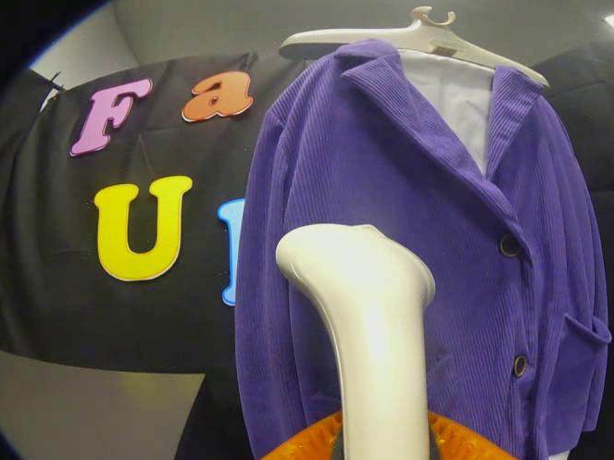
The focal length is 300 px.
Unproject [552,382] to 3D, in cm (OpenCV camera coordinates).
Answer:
(22.7, 16.1, 18.1)

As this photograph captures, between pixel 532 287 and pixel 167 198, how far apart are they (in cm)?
85.6

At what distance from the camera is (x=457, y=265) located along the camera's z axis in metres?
0.219

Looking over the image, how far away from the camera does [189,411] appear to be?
218 mm

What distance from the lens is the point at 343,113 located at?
24.4cm

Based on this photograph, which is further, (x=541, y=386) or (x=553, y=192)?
(x=553, y=192)

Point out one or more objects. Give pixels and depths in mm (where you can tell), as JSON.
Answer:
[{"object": "garment steamer", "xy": [377, 373], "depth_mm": 98}, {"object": "patch pocket", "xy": [581, 343], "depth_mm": 176}, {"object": "pale hanger", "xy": [414, 37]}]

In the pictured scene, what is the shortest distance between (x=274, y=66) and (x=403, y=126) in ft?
3.214

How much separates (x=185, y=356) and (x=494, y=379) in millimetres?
737

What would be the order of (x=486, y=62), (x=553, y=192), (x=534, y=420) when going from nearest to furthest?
(x=534, y=420)
(x=553, y=192)
(x=486, y=62)

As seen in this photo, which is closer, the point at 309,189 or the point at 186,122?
the point at 309,189

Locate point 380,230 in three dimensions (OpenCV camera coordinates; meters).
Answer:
(0.055, -0.001, 0.225)

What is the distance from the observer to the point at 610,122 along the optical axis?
1.405 feet

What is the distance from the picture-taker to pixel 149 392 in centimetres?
24.7

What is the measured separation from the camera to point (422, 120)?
0.747 feet

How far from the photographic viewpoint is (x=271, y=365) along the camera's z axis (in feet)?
0.684

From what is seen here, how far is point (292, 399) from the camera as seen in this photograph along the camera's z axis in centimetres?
19.7

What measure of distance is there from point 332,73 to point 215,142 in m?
0.682
